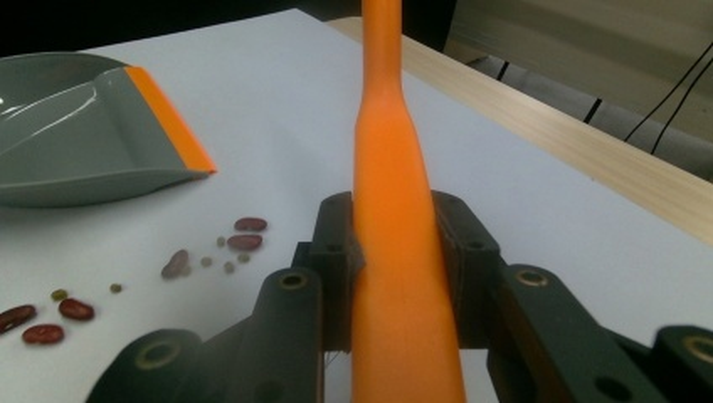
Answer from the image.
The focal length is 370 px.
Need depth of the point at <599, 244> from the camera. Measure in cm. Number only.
19.6
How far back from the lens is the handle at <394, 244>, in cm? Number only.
8.3
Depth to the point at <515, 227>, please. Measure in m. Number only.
0.203
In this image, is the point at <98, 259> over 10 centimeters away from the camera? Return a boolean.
true
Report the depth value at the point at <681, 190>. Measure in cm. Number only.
26.0
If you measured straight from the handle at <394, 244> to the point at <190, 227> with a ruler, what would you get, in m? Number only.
0.150
